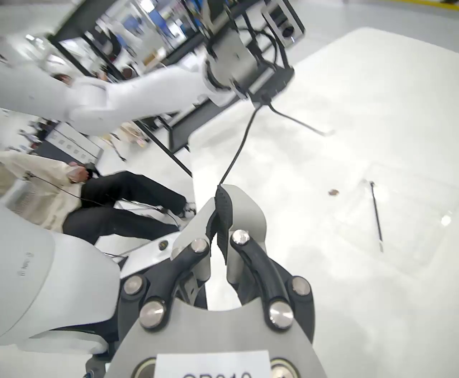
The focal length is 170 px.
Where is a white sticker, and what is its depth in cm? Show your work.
Position in the image: (235, 364)
Endpoints: (156, 364), (269, 364)
Size in pixels = 269 - 156 = 113 px
Physical size ≈ 3.4 cm
Distance from the camera = focal length · physical size / size in pixels = 170 · 3.4 / 113 = 5.1 cm
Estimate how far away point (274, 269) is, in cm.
6.9
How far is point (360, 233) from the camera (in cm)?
21.2
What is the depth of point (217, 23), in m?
0.20
